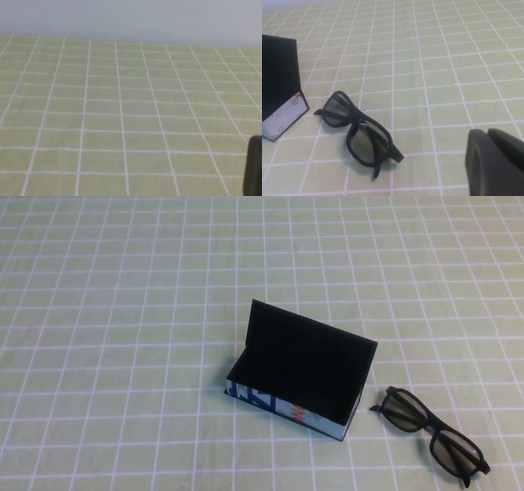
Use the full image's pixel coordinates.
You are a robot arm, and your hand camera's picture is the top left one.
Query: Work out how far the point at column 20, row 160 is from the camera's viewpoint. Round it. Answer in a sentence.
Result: The camera depth at the point at column 20, row 160 is 0.43 metres.
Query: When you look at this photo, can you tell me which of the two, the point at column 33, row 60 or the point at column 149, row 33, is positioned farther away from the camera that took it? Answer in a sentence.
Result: Between the point at column 33, row 60 and the point at column 149, row 33, the one lying at greater depth is the point at column 149, row 33.
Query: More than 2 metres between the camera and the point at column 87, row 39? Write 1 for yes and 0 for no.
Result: 0
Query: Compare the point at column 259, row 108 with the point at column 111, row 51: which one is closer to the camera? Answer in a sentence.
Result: Comparing the point at column 259, row 108 with the point at column 111, row 51, the nearer to the camera is the point at column 259, row 108.
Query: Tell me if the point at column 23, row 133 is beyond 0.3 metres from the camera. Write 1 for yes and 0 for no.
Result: 1
